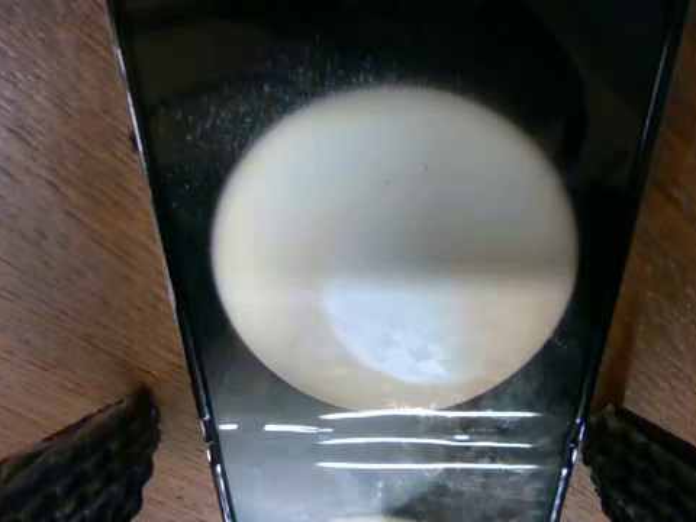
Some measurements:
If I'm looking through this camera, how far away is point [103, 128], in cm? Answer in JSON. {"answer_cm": 7.8}
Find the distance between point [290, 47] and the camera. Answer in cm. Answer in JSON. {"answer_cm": 6.3}
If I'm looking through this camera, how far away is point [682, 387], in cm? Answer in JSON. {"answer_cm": 9.1}
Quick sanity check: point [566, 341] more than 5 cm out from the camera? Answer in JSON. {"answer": true}
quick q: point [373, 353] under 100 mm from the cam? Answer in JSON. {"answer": true}
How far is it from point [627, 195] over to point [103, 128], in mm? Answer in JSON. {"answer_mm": 83}
